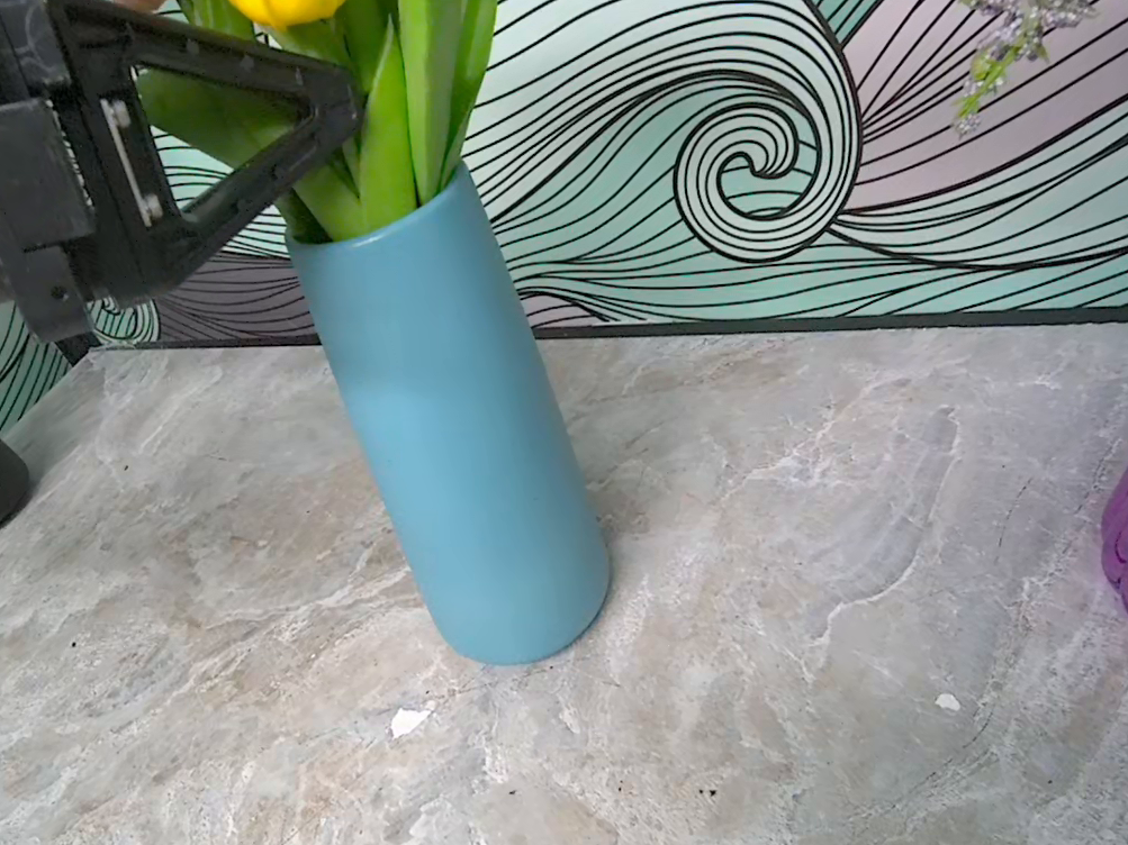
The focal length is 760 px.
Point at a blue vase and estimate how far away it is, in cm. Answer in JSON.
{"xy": [418, 316], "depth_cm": 26.8}
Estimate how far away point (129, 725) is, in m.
0.447
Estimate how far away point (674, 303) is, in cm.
57.7
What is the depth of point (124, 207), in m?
0.192
